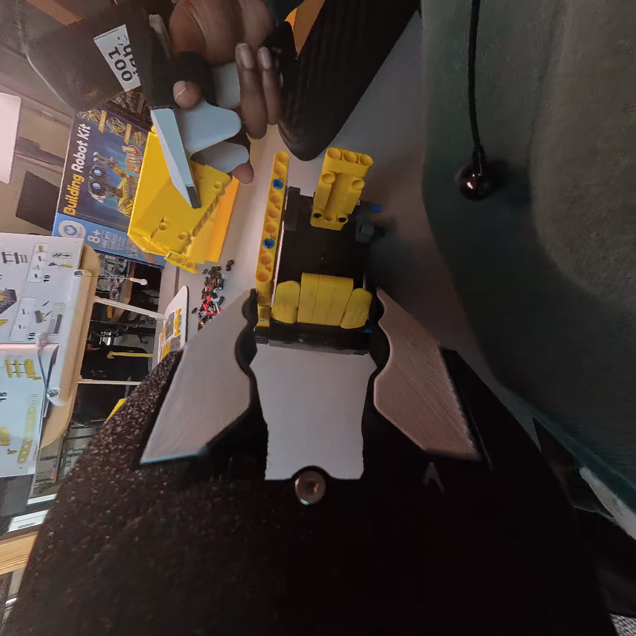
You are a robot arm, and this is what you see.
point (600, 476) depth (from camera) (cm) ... 8.9
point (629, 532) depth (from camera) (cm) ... 10.0
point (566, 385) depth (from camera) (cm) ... 8.2
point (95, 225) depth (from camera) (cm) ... 62.4
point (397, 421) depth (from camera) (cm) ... 6.9
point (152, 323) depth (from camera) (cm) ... 253.9
